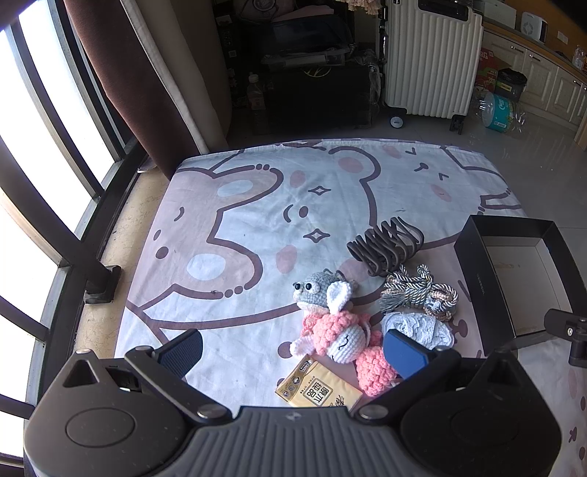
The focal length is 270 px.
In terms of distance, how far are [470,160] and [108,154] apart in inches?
32.22

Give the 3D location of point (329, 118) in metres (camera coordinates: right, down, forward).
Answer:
(0.120, -0.493, 0.798)

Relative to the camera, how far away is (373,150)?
1.624ft

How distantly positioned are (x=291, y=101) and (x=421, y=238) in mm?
665

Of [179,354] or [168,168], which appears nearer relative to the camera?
[179,354]

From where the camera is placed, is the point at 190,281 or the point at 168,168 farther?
the point at 168,168

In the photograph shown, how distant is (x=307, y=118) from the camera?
0.794m

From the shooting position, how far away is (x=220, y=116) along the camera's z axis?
680 millimetres

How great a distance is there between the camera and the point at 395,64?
670 millimetres

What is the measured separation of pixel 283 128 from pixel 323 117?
137 mm

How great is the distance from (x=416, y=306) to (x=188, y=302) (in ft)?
0.986

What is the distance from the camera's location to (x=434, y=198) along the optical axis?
420 millimetres

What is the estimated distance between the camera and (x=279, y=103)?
751mm

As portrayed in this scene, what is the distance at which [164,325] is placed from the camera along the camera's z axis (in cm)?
34.7

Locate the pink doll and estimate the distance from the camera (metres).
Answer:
(339, 339), 0.263 metres

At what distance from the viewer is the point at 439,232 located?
1.246 ft

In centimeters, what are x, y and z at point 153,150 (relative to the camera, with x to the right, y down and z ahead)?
(-29.2, -24.7, 48.4)

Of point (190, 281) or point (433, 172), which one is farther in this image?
point (433, 172)
